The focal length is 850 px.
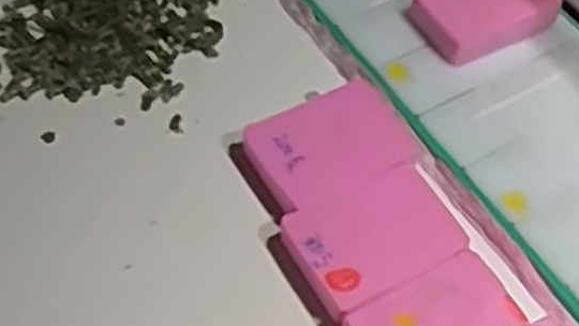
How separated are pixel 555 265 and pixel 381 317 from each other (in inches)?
3.42

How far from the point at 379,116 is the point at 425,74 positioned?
0.123 ft

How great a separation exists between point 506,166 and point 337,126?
85 mm

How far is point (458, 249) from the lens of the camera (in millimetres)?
372

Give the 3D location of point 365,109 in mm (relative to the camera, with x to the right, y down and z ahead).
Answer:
(38, -27, 428)

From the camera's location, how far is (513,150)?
0.413 meters

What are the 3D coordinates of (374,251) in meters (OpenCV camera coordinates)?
(0.038, 0.039, 0.371)

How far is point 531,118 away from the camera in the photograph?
16.77 inches

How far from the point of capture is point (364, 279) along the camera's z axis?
1.184 ft

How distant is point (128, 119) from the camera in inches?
17.51

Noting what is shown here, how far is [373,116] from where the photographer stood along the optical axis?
1.399 ft

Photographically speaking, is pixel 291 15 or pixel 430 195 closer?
pixel 430 195

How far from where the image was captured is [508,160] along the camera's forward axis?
410mm

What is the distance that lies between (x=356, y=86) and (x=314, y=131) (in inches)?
1.50

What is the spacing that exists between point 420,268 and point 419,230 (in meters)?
0.020

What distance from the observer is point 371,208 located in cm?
38.5

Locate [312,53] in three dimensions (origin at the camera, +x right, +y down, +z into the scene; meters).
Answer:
(0.013, -0.059, 0.461)

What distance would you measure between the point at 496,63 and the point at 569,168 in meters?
0.074

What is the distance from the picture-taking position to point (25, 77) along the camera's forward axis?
457 millimetres
